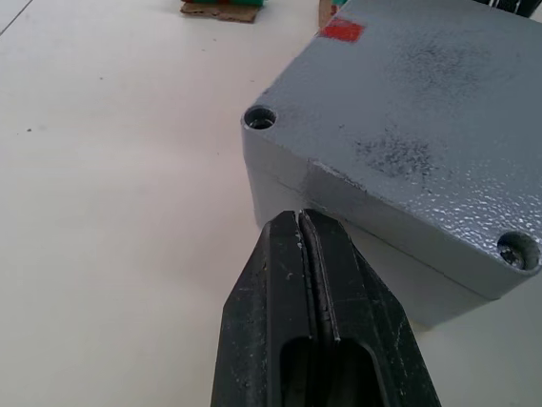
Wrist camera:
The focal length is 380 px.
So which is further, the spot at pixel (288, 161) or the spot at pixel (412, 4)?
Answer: the spot at pixel (412, 4)
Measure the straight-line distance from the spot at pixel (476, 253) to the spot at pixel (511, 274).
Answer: 0.7 centimeters
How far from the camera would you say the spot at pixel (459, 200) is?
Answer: 7.6 centimeters
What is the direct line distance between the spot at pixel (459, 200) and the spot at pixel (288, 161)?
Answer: 3.6 centimeters
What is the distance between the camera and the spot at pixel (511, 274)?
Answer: 7.1 centimeters
